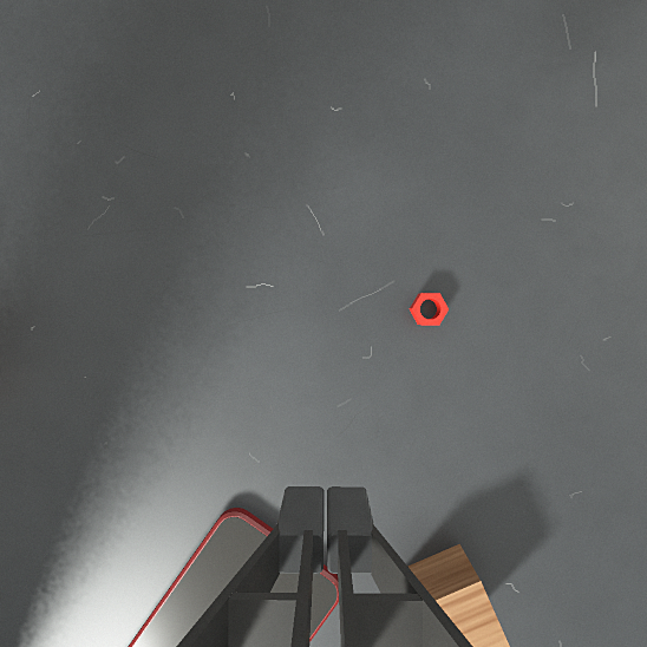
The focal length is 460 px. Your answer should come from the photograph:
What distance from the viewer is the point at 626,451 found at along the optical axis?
239 millimetres

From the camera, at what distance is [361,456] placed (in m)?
0.240

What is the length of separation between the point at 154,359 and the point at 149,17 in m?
0.178

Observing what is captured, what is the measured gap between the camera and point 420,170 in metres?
0.236

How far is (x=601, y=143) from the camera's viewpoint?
235mm

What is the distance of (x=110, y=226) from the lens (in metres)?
0.238

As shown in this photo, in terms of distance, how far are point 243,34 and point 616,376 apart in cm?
26.2

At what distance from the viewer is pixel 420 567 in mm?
236

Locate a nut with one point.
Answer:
[438, 302]

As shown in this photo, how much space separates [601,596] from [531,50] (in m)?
0.286

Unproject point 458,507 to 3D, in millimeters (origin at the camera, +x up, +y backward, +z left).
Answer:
(-96, -240, -71)

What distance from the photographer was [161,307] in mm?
239

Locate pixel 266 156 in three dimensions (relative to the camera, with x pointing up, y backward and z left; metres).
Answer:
(0.087, -0.236, 0.030)

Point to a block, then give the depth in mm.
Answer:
[462,598], 208 mm

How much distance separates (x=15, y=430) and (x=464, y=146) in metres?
0.278

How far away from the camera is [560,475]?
239 mm
